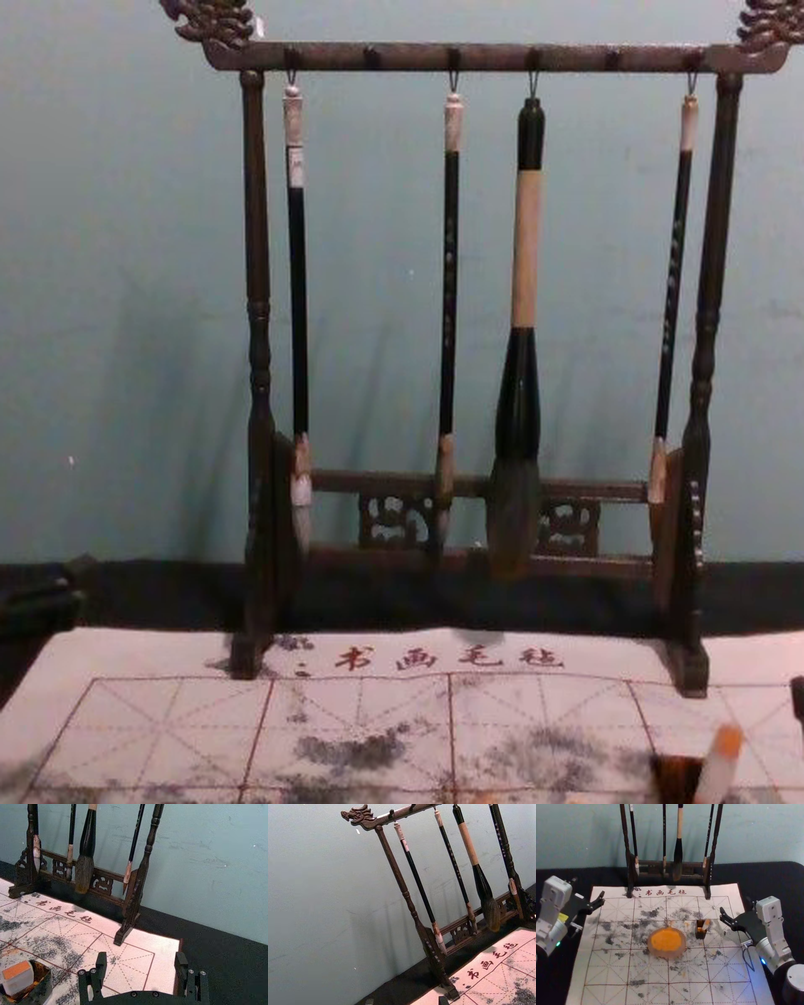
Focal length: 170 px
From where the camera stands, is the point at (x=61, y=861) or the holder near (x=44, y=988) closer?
The holder near (x=44, y=988)

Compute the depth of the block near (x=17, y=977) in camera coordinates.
12.7 centimeters

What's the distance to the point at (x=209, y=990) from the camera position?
24.2 centimeters

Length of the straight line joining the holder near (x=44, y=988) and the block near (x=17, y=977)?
5.0 centimeters

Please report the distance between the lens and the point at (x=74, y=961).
23.7 centimeters

